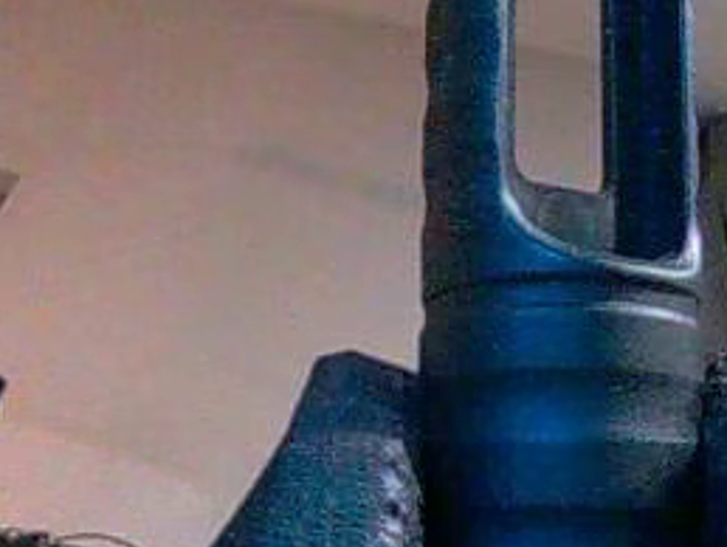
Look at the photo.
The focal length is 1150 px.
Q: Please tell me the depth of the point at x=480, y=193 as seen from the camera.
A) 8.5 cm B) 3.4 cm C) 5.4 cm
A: A
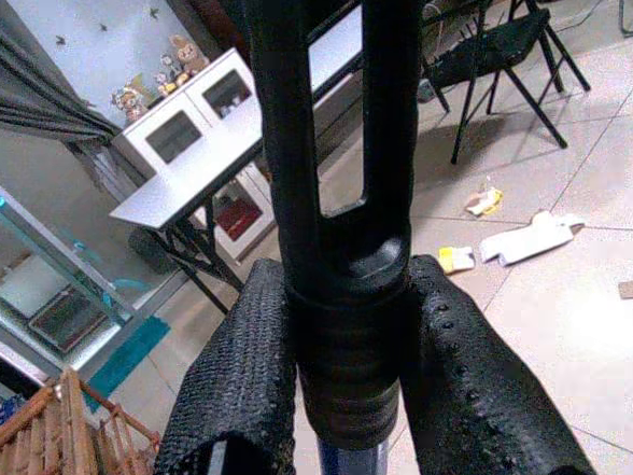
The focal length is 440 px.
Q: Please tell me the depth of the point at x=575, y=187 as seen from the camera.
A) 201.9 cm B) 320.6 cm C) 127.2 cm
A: C
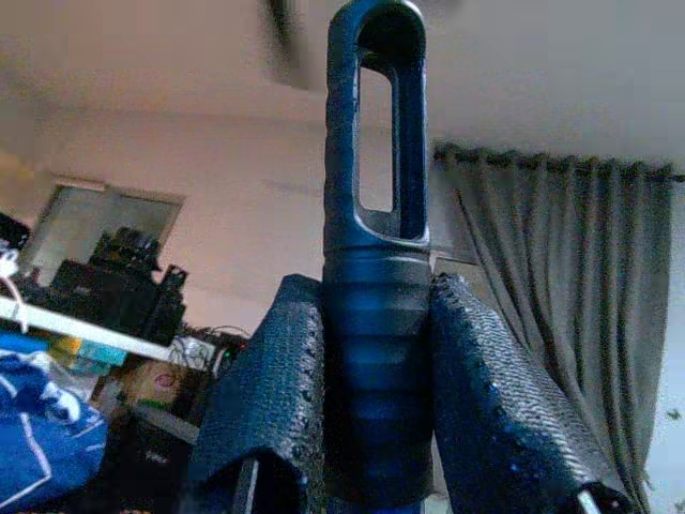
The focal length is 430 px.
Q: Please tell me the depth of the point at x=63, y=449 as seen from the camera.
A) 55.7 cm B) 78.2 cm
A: B
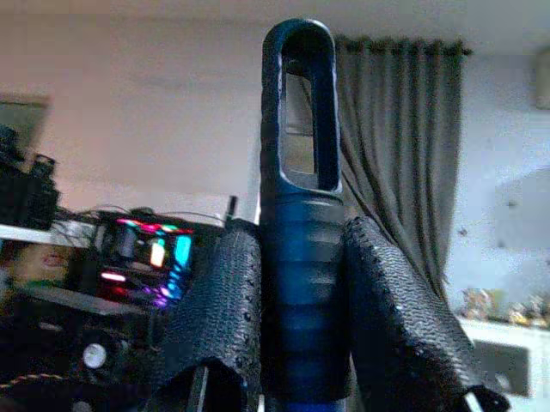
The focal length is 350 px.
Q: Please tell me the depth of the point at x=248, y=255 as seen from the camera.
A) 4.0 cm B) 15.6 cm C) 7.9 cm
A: C
